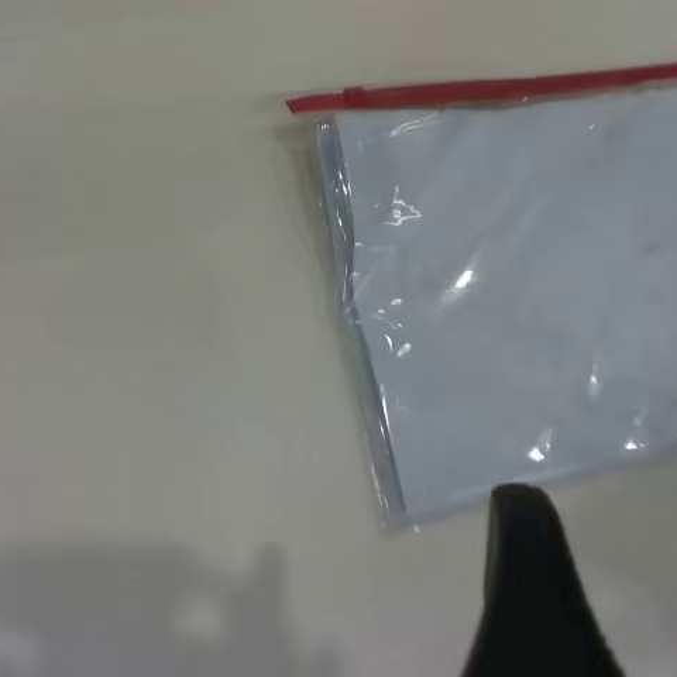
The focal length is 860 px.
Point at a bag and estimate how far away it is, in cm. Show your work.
Location: (566, 281)
Edges: (528, 78), (615, 463)
Span in the image = sqrt((615 - 528)^2 + (463 - 78)^2) = 395 px
Physical span ≈ 21.8 cm
Distance = focal length * physical span / span in the image = 860 * 21.8 / 395 = 47.5 cm
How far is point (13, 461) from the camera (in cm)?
38.0
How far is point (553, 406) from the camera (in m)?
0.446
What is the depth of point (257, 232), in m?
0.434
